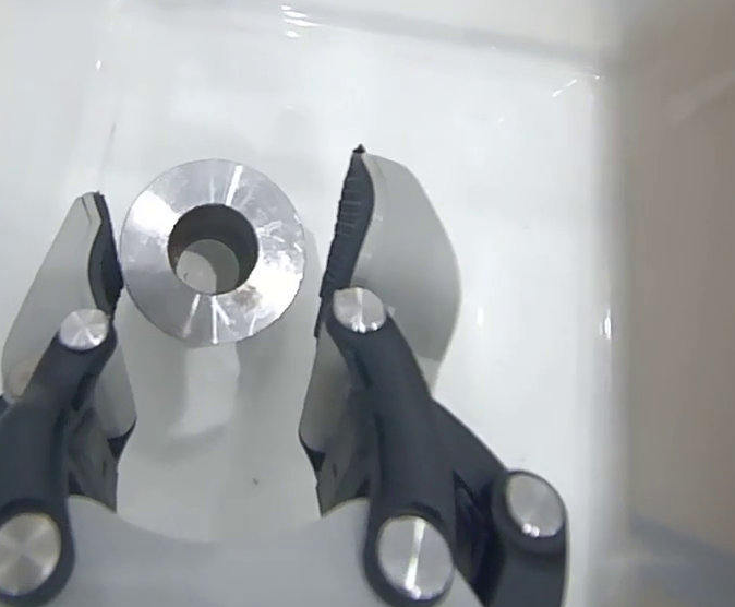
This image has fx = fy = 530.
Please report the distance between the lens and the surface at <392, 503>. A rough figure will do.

The surface at <392, 503> lies at roughly 7 centimeters from the camera.

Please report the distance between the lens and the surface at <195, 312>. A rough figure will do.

The surface at <195, 312> lies at roughly 10 centimeters from the camera.

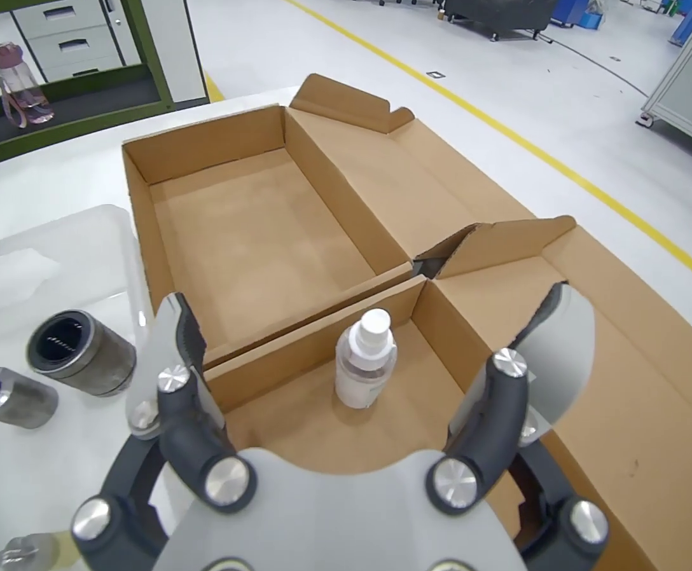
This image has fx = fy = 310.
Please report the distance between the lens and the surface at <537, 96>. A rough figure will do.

The surface at <537, 96> lies at roughly 207 centimeters from the camera.

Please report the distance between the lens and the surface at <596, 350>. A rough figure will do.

The surface at <596, 350> lies at roughly 28 centimeters from the camera.

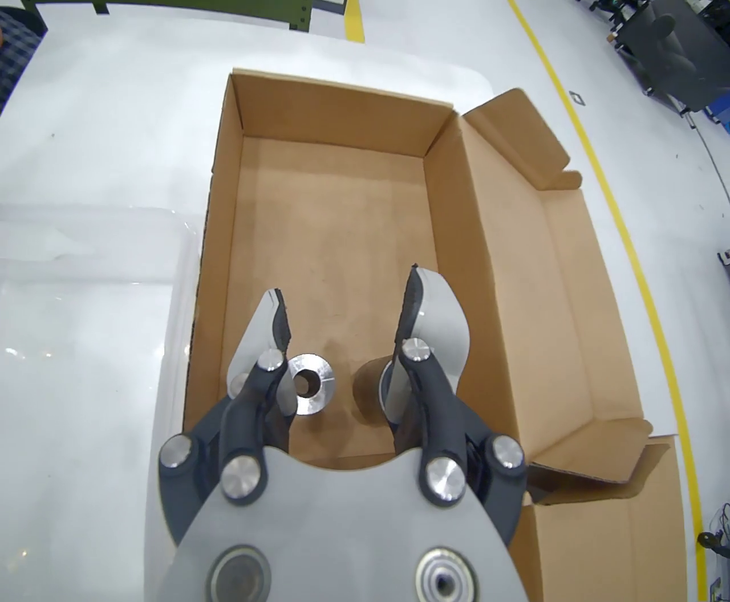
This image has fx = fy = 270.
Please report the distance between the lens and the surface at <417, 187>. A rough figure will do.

The surface at <417, 187> lies at roughly 30 centimeters from the camera.

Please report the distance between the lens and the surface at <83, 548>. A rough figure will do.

The surface at <83, 548> lies at roughly 17 centimeters from the camera.

